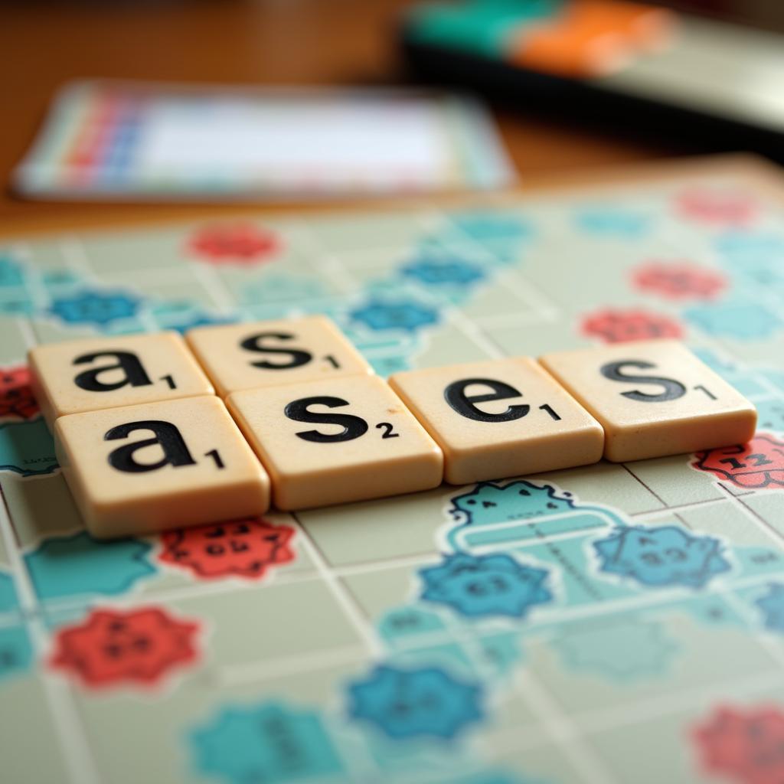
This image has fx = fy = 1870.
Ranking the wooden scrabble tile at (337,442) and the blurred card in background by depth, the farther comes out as the blurred card in background.
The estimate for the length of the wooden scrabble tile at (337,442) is 0.021 metres.
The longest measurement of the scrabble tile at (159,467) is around 0.020 metres.
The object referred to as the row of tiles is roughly 0.071 metres long.
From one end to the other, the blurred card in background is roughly 0.076 metres.
